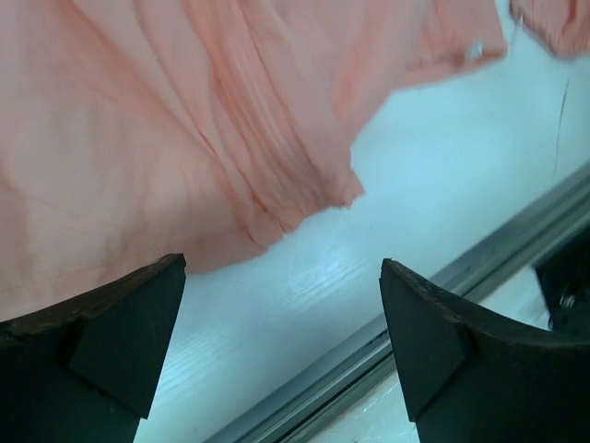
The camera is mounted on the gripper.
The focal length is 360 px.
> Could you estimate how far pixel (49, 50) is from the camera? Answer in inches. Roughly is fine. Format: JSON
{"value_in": 7}
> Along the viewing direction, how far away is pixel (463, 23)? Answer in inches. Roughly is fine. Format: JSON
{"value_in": 11}
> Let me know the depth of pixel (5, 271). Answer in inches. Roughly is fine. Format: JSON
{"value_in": 7}
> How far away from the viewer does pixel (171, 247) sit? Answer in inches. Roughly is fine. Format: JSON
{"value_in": 8}
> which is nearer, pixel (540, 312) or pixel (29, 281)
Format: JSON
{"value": "pixel (29, 281)"}
